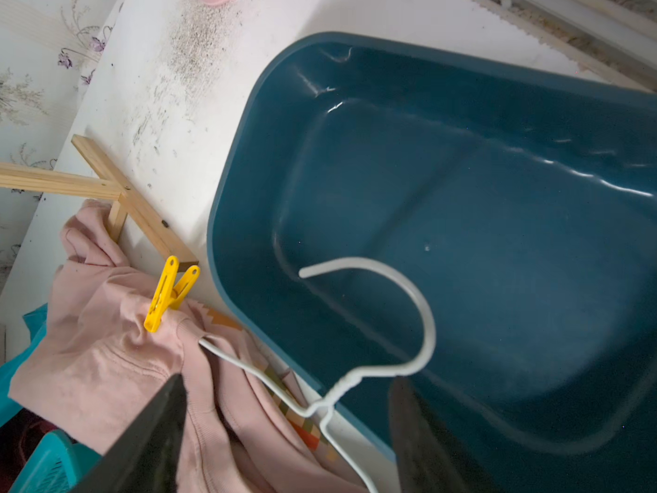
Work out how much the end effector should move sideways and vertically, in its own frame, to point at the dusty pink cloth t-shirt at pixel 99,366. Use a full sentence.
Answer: Aligning the claw with the dusty pink cloth t-shirt at pixel 99,366 in the gripper's own frame takes 141 millimetres left and 113 millimetres down.
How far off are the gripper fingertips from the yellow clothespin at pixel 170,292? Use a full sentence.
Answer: Measured from the fingertips, the yellow clothespin at pixel 170,292 is 174 millimetres away.
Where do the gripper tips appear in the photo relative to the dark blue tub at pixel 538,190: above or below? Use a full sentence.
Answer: The gripper tips appear below the dark blue tub at pixel 538,190 in the photo.
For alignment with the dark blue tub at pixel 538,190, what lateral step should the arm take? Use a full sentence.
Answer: The lateral shift required before the jaws line up with the dark blue tub at pixel 538,190 is 132 millimetres right.
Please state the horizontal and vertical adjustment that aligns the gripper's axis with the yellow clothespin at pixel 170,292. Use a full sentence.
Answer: The alignment correction needed for the yellow clothespin at pixel 170,292 in the tool frame is 90 millimetres left and 72 millimetres down.
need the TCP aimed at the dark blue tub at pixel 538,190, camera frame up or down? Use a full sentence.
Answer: To point right at the dark blue tub at pixel 538,190, the image-frame shift for the gripper is up.
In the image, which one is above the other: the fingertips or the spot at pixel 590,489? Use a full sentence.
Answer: In the image, the fingertips are above the spot at pixel 590,489.
